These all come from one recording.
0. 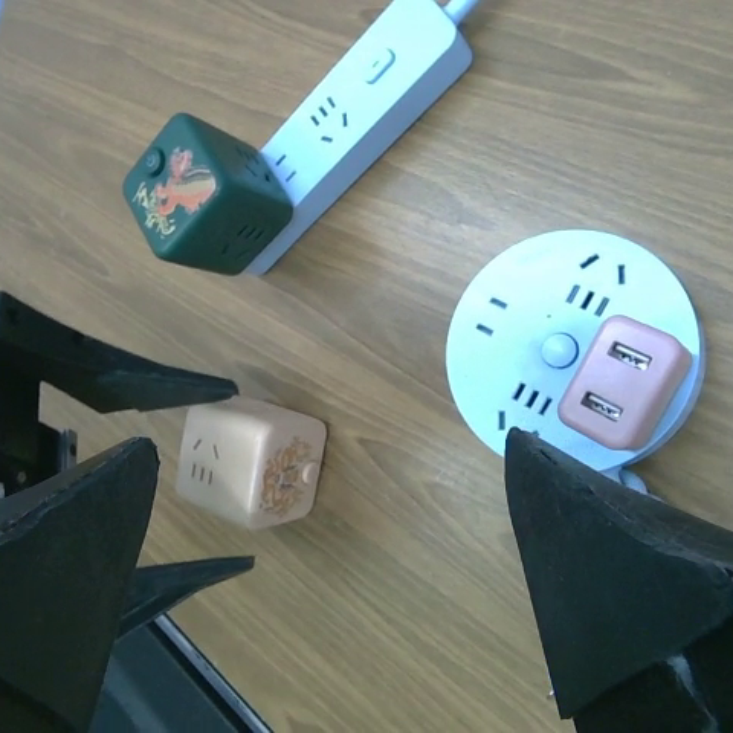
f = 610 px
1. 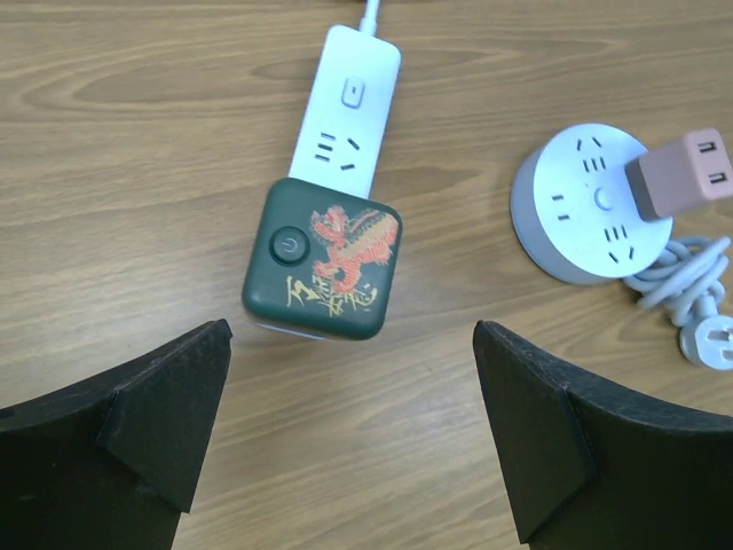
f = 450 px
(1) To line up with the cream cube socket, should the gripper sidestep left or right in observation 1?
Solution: right
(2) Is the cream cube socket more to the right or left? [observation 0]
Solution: left
